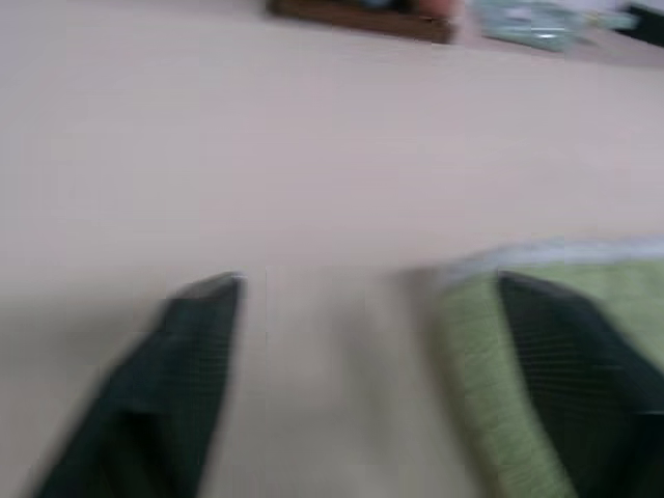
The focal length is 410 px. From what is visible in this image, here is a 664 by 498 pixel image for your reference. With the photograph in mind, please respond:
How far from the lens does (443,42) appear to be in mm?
456

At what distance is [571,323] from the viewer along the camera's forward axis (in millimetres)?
72

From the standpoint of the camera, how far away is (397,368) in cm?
14.8

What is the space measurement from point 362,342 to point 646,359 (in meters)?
0.098

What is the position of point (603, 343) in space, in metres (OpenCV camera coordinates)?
(0.045, 0.015, 0.066)

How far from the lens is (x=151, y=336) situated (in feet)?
0.221

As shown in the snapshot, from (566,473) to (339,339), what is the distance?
8.7 centimetres

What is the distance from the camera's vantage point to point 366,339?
0.504ft

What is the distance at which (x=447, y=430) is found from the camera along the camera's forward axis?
0.442 feet

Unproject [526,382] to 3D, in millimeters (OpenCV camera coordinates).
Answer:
(42, 28, 87)

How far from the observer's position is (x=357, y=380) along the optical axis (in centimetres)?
14.0

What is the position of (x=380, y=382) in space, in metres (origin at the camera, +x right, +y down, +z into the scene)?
(0.017, 0.046, 0.142)

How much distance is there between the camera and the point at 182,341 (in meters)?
0.067

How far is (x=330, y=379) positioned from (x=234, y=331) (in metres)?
0.052

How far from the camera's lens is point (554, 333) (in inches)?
3.00
